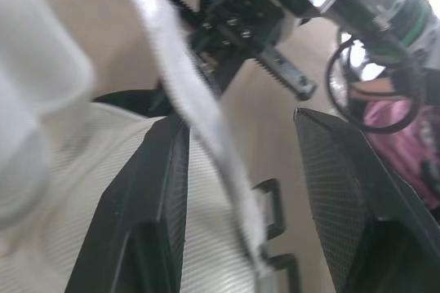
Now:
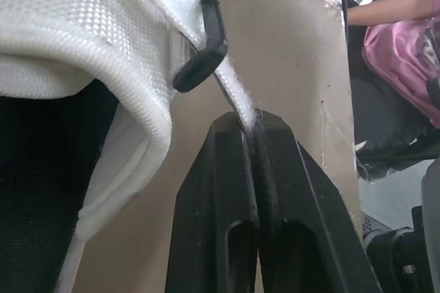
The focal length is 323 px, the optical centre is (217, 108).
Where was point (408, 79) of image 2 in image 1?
[404, 157]
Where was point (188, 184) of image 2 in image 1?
on the gripper
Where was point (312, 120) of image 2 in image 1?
hidden
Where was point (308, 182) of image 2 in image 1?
on the gripper
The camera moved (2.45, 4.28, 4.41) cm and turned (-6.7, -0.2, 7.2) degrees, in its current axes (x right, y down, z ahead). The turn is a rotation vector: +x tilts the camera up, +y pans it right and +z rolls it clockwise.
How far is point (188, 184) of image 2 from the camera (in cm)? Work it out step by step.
In image 1: it moves with the camera, so can't triangulate
Depth by eye ~ 6.7 cm
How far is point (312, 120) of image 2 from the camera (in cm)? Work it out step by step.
In image 1: hidden, so can't triangulate
Depth by eye ~ 21.5 cm
